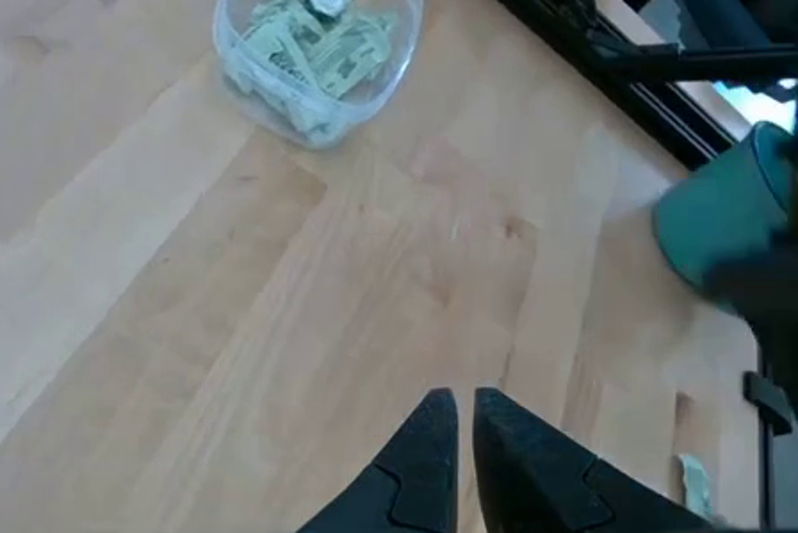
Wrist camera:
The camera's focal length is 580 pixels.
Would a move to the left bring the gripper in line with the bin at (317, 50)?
Yes
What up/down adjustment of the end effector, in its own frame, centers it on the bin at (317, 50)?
3.1 in up
